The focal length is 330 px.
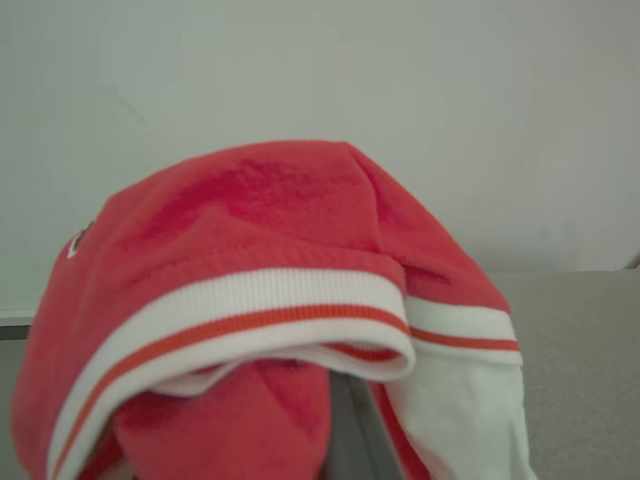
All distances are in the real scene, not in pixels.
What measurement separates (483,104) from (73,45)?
0.497 metres

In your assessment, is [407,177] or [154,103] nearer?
[154,103]

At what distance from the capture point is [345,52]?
1.290 feet

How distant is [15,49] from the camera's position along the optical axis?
1.036 ft

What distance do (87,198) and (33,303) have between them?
0.780 ft

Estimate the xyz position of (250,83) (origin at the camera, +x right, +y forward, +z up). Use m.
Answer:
(-0.083, 0.391, 0.182)

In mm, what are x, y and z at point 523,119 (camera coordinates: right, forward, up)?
(299, 497, 177)

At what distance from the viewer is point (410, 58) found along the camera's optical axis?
41.3cm

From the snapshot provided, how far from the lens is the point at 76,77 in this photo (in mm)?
344

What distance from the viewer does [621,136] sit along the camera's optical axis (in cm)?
55.0

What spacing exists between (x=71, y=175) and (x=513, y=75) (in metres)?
0.592

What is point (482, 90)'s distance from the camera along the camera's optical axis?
1.500 ft

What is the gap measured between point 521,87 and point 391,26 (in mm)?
213

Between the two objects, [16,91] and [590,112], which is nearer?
[16,91]

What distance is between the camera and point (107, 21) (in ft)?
1.062

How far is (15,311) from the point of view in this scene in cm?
49.4

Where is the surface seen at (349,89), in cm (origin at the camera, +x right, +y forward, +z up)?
(3.5, 41.9, 18.7)

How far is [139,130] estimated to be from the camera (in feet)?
1.280

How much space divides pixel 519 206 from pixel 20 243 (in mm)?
810

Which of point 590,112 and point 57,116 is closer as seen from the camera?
point 57,116

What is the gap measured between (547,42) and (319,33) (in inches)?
11.86
